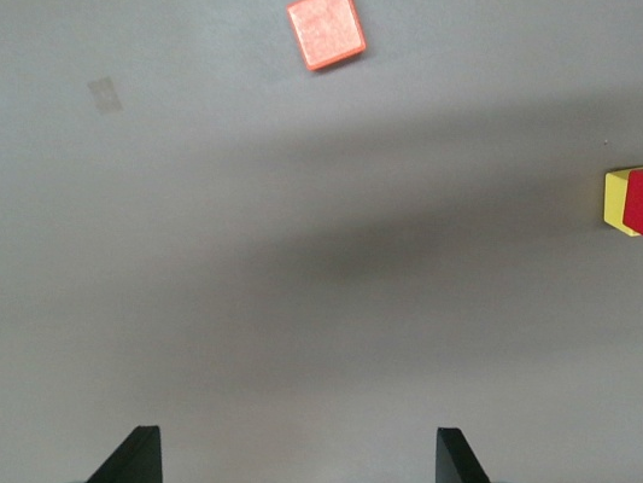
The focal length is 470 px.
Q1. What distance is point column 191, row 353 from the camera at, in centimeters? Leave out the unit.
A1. 52.6

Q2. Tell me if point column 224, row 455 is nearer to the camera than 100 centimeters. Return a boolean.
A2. true

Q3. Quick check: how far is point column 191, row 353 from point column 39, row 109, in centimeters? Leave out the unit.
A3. 28.7

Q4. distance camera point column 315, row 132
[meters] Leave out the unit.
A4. 0.441

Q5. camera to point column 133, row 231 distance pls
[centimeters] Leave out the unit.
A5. 47.9

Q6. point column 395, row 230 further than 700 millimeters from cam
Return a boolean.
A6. false

